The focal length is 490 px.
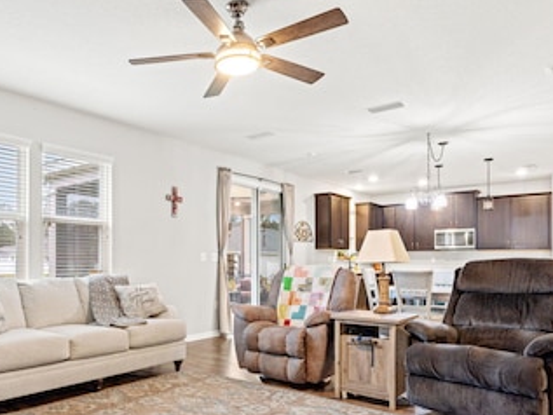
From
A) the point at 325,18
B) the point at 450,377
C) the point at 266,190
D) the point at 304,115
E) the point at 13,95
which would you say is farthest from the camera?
the point at 266,190

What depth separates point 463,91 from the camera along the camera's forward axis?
4955 mm

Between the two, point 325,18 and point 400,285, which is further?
point 400,285

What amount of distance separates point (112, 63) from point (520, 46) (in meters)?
2.99

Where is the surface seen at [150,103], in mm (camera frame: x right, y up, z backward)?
(-1250, 1008, -4801)

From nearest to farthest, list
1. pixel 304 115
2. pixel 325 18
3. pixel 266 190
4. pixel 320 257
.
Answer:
pixel 325 18, pixel 304 115, pixel 266 190, pixel 320 257

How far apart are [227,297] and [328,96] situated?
3.05 meters

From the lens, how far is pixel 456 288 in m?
4.07

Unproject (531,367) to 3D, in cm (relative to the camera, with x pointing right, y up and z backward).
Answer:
(140, -92, -301)

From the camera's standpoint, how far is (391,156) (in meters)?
7.56

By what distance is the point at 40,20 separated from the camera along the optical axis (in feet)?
10.2

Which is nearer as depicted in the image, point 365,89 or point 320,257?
point 365,89

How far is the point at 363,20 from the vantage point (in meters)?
3.50

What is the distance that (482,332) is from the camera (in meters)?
3.75

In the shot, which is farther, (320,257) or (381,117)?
(320,257)

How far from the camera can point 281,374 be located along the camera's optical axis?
13.3ft

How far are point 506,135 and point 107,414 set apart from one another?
563 cm

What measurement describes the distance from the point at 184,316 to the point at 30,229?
2370mm

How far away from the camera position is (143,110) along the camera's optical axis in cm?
500

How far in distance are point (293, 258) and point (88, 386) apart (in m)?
4.95

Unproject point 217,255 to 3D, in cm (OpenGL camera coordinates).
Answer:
(-84, -66, -665)

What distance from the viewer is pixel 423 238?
10.5 meters

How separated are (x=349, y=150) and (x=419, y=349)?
412 cm
